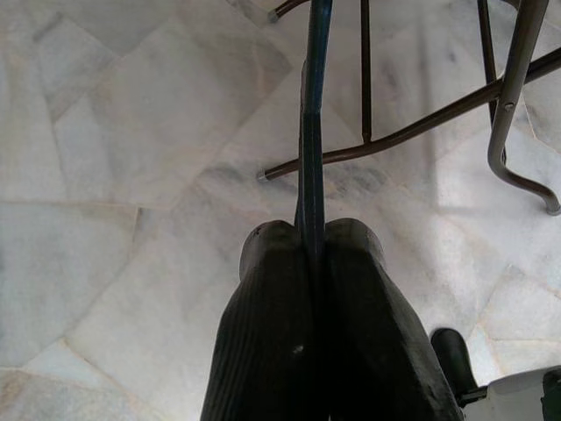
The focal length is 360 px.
Estimate the distance between the camera and the pale marble floor located at (x=114, y=175).
Approximately 747 millimetres.
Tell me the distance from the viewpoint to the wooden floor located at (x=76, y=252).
Can't see any wooden floor.
